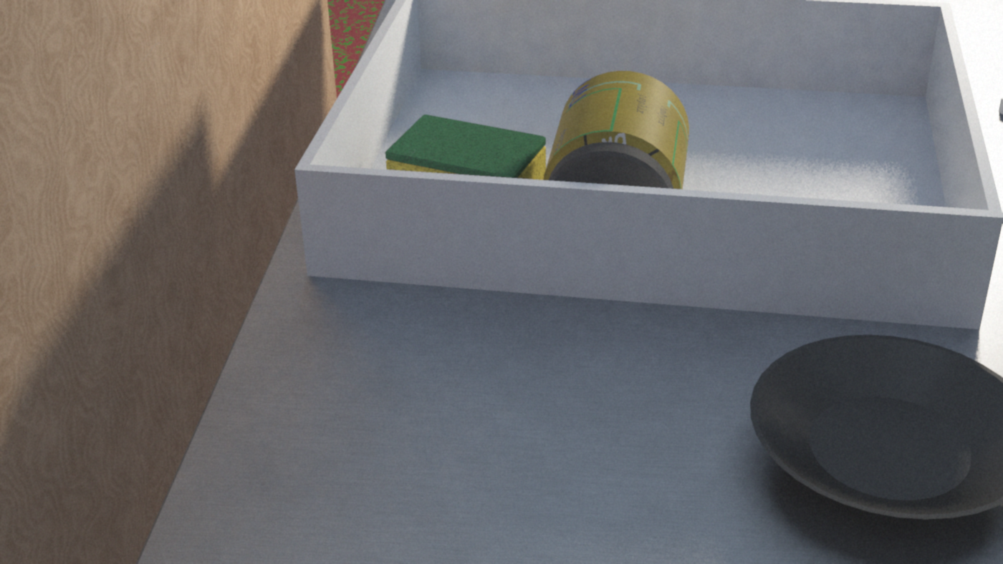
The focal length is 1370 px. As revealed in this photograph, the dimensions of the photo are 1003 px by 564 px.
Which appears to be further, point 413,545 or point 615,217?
point 615,217

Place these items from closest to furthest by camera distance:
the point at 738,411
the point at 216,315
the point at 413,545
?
the point at 413,545 → the point at 738,411 → the point at 216,315

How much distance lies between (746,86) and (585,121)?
0.849 ft

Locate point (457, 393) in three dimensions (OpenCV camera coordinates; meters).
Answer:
(-0.024, 0.061, 0.749)

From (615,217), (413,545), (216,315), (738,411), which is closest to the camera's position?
(413,545)

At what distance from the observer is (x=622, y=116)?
2.711 ft

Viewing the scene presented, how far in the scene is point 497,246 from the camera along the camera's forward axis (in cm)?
81.2

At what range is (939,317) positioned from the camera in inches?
31.00

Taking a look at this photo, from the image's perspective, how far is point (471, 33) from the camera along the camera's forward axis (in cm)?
105.9

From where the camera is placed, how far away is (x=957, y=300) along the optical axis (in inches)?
30.67

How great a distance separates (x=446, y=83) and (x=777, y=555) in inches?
20.97

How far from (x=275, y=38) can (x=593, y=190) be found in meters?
0.515

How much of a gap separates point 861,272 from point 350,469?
309 mm

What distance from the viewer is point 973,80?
1053 millimetres

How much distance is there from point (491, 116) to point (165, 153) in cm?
23.8

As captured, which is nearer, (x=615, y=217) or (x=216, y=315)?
(x=615, y=217)

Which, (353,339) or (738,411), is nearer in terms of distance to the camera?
(738,411)

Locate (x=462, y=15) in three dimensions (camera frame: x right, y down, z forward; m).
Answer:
(-0.030, -0.204, 1.052)

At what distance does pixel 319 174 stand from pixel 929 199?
40.0cm

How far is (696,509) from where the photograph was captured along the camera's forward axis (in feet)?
2.197

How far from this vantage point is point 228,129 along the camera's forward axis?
1.075 m

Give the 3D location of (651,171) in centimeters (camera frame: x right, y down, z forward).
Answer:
(8.7, -6.4, 79.9)

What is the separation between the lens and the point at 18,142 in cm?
71.3
